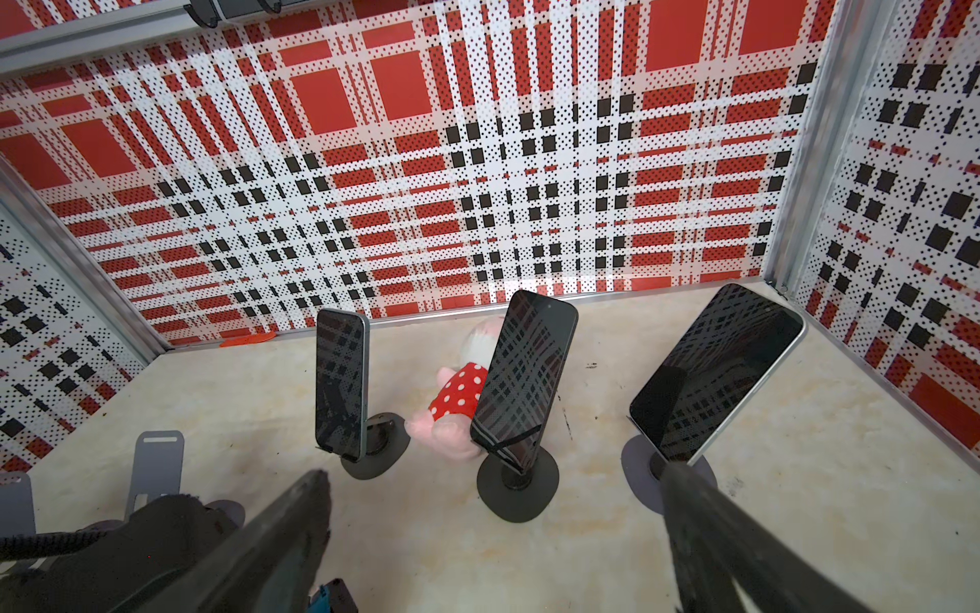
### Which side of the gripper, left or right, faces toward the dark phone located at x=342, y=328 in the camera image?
left

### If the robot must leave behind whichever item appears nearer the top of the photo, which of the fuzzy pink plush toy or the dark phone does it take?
the fuzzy pink plush toy

